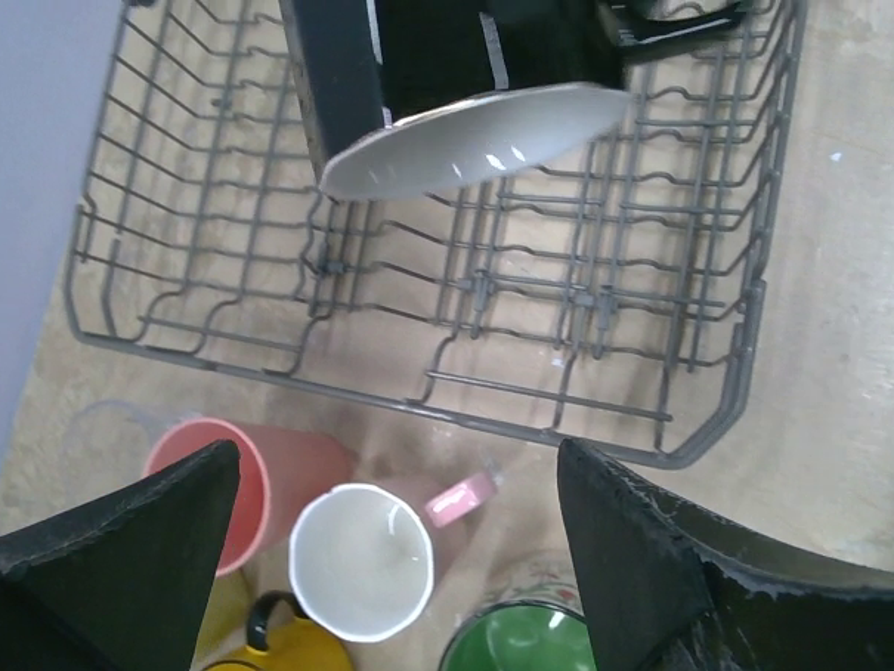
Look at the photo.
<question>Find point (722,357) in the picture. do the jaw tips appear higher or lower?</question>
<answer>lower</answer>
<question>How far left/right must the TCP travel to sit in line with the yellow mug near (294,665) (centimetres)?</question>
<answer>7.7 cm left</answer>
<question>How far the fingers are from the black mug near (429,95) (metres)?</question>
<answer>0.085 m</answer>
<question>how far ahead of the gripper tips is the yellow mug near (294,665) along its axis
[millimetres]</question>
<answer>20 mm</answer>
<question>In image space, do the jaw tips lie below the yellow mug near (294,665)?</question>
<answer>no</answer>
